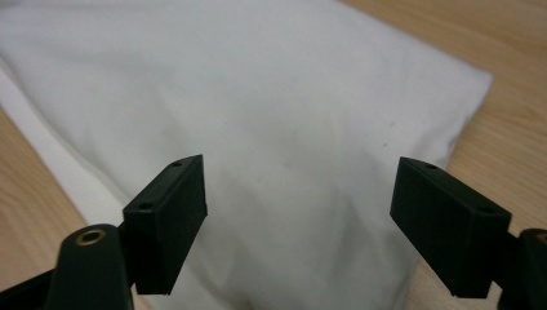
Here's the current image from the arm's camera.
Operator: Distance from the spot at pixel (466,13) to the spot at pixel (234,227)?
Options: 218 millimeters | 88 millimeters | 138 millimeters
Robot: 218 millimeters
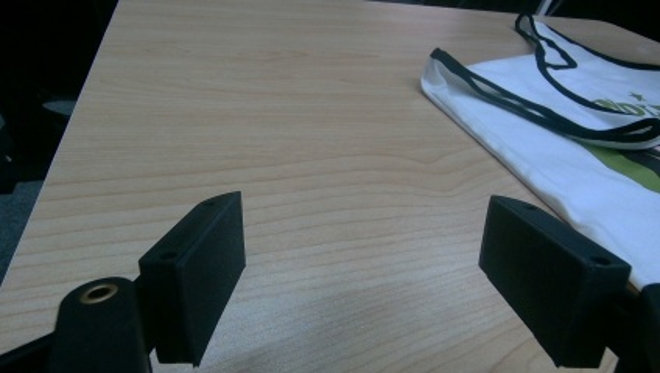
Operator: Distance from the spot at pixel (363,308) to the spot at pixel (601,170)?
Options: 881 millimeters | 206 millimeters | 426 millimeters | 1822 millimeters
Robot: 206 millimeters
